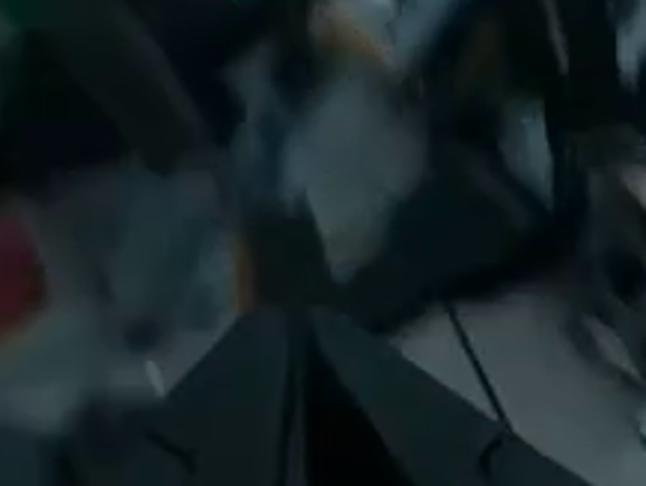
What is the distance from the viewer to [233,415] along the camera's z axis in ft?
0.251

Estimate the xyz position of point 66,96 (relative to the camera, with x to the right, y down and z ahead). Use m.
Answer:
(-0.089, -0.051, 0.326)

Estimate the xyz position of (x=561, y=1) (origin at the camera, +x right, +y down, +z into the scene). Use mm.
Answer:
(101, -104, 423)

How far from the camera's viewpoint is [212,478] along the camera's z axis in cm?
6.6

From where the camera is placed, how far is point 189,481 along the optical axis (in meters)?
0.066

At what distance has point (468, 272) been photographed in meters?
0.527

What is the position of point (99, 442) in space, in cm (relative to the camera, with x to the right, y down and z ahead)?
(-12.3, 10.9, 52.5)

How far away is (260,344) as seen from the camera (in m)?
0.093

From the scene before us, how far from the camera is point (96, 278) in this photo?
268.4 centimetres

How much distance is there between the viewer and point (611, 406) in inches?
183.73

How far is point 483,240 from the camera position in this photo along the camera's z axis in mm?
529

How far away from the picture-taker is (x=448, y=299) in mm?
536
